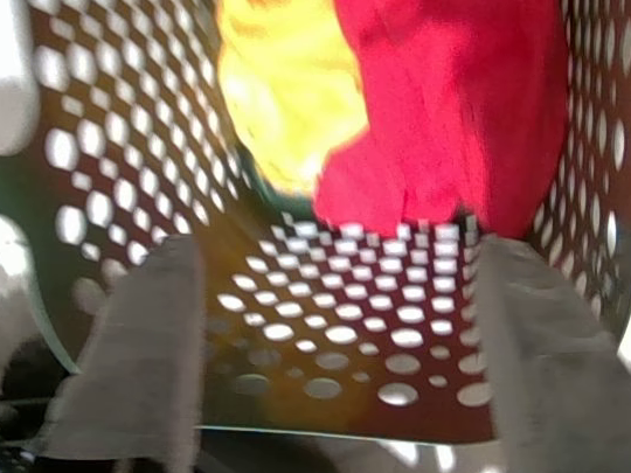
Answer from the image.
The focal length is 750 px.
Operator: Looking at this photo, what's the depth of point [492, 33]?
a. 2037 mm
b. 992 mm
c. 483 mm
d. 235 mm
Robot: c. 483 mm
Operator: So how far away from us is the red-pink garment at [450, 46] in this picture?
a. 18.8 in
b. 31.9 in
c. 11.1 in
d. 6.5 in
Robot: a. 18.8 in
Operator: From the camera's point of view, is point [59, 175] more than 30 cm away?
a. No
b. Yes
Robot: b. Yes
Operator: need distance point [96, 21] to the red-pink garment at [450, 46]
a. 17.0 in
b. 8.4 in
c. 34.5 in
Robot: b. 8.4 in
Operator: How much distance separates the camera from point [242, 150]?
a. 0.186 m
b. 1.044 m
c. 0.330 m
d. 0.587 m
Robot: d. 0.587 m
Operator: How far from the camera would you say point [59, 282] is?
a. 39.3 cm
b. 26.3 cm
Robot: a. 39.3 cm
